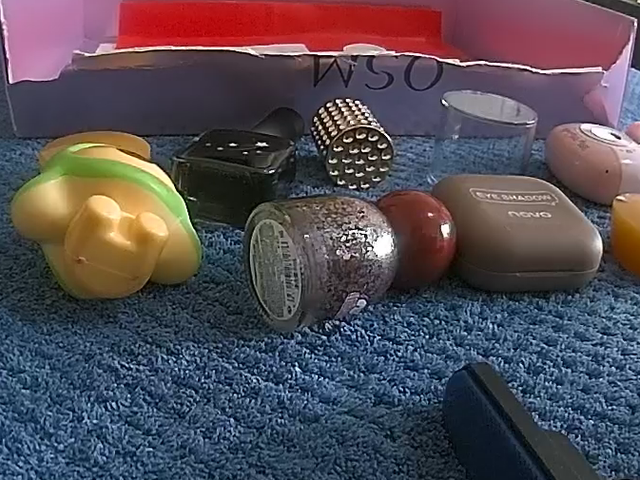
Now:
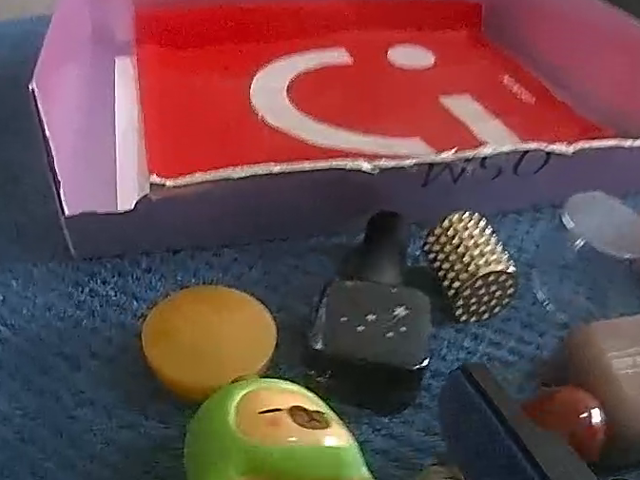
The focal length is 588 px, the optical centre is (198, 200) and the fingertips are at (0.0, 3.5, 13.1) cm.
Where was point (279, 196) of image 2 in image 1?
[186, 88]
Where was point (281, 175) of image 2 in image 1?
[177, 53]
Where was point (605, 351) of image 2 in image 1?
[469, 186]
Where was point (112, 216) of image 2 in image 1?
[42, 85]
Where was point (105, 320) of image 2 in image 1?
[25, 167]
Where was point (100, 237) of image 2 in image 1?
[38, 116]
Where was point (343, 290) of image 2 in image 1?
[216, 132]
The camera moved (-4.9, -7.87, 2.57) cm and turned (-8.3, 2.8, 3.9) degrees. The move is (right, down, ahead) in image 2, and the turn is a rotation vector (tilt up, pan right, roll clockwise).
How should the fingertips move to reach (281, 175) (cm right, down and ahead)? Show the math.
Same point in image 1: (177, 53)
Lens distortion: small
Without the rotation = (177, 53) rotated by (8.3, -2.8, -3.9) degrees = (133, -39)
Parallax in y = -39 - 175 = -214 px
Pixels from centre = -39 - 200 = -239 px
Depth = (focal length × move down - pixels from centre × move ahead) / parallax = (588 × (-7.87) - (-239) × 2.57) / (-214) = (-4627.56 - (-614.23)) / (-214) = -4013.33 / (-214) = 18.8 cm
Right of the camera = (x - centre x) × depth / focal length = (281 - 198) × 18.8 / 588 = 2.7 cm
Down from the camera = (y - centre y) × depth / focal length = (175 - 200) × 18.8 / 588 = -0.8 cm
From the fingertips = (right, down, depth) - fingertips = (2.7, -0.8, 18.8) - (0.0, 3.5, 13.1) = (2.7, -4.3, 5.7) cm
Is that point where the fingertips would close? no
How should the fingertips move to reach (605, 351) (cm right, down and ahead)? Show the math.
Same point in image 1: (469, 186)
Lens distortion: too large to triangulate
Depth ≈ 14.1 cm
Right of the camera ≈ 12.2 cm
Down from the camera ≈ 4.5 cm
From the fingertips = (right, down, depth) - fingertips = (12.2, 4.5, 14.1) - (0.0, 3.5, 13.1) = (12.2, 1.0, 1.0) cm
Is that point where the fingertips would close? no
